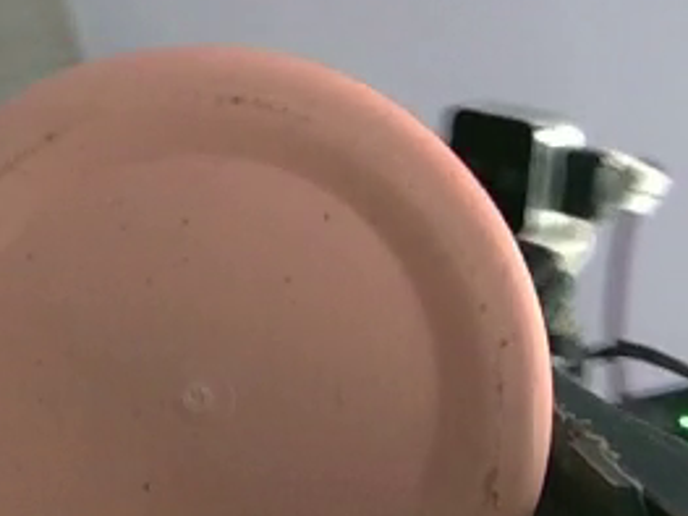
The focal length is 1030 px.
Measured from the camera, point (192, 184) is 0.09 m away.
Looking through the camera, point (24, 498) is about 0.08 m away.
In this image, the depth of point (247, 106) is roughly 0.09 m.
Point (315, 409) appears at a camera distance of 0.09 m.
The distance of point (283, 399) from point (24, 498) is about 0.02 m.
